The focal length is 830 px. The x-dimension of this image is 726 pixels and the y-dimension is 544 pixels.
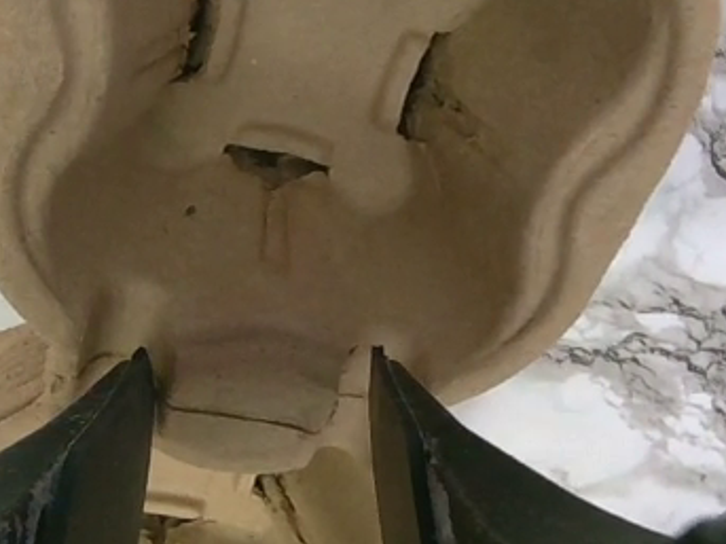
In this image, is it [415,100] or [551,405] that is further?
[551,405]

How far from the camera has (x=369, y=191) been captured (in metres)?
0.175

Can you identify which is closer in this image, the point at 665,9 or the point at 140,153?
the point at 665,9

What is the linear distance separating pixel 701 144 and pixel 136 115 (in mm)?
150

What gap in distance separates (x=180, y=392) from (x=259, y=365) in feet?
0.049

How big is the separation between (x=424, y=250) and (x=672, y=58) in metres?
0.060

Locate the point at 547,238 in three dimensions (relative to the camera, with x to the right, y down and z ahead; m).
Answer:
(0.031, -0.006, 0.143)

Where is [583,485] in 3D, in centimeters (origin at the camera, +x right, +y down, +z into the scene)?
(7.6, 7.4, 29.5)

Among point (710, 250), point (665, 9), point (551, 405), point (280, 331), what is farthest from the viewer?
point (551, 405)

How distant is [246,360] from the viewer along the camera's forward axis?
5.90 inches

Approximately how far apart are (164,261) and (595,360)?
159 mm

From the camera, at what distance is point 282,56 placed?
16.1 centimetres

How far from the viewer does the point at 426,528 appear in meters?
0.088

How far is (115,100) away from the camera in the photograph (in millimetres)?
129

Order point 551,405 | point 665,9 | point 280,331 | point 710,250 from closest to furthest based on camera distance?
point 665,9 < point 280,331 < point 710,250 < point 551,405

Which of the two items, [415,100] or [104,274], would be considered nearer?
[104,274]

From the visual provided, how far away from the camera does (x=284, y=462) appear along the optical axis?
159mm

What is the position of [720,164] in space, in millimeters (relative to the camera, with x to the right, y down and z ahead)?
(95, -29, 229)

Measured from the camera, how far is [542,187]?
0.140 meters

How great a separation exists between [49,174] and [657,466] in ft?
0.803

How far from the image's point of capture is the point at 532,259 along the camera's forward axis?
5.71 inches

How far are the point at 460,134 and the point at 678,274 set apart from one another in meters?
0.118

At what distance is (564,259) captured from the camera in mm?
144
